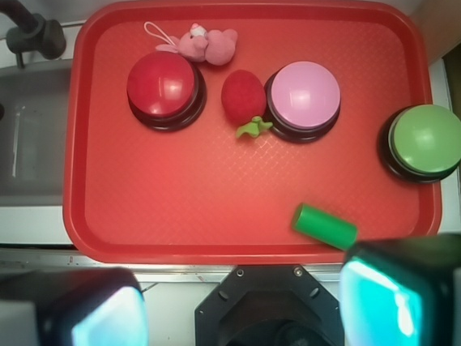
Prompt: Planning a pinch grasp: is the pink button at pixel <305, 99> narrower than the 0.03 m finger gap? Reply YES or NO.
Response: NO

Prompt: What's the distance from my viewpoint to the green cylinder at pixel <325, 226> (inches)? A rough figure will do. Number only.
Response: 11

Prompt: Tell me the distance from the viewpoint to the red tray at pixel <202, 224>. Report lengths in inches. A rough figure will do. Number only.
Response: 12

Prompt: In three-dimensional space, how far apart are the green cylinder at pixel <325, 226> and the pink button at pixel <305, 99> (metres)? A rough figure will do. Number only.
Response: 0.13

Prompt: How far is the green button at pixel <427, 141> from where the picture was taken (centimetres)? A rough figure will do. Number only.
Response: 26

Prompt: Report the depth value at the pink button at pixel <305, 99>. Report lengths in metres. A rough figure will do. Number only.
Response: 0.27

